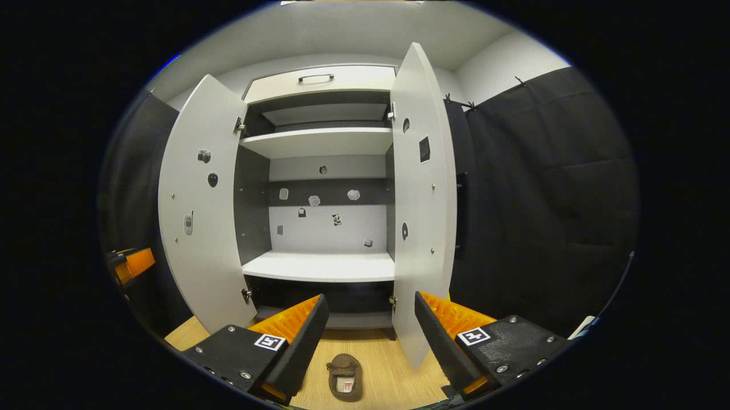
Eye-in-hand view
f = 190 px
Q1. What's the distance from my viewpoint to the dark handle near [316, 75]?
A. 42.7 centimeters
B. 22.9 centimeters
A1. A

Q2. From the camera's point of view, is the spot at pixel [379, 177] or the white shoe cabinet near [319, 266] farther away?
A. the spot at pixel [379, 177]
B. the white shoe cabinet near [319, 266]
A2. A

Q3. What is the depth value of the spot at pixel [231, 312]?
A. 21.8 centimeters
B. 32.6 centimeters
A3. B

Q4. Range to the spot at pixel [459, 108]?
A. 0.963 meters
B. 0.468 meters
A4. A

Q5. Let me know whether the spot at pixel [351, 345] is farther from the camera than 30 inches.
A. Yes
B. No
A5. B

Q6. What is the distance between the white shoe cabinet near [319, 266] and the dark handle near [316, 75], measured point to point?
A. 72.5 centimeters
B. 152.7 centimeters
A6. A

